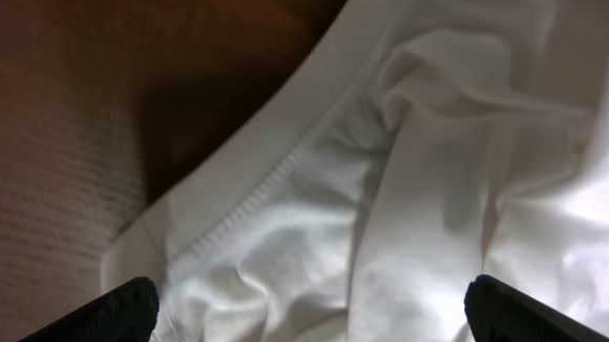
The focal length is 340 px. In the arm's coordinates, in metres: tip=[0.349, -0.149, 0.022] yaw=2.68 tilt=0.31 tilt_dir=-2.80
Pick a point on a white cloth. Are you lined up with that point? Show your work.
White cloth: pixel (434, 165)
Where the gripper would land: (292, 246)
Offset right in the picture: about 0.056 m
Offset up in the picture: about 0.029 m
Picture right, in the arm's axes = (cos(yaw), sin(yaw)) = (cos(2.68), sin(2.68)) = (-0.895, 0.445)
Picture up, in the arm's axes = (-sin(yaw), cos(yaw)) = (-0.445, -0.895)
Move = offset right * picture right + offset up * picture up = 0.056 * (-0.895, 0.445) + 0.029 * (-0.445, -0.895) = (-0.063, -0.001) m
New position = tip + move = (0.349, -0.149) + (-0.063, -0.001) = (0.286, -0.150) m
Length of the move = sqrt((-0.063)^2 + (-0.001)^2) = 0.063 m
Lined up (within 0.02 m)? 0.063 >= 0.02, so no
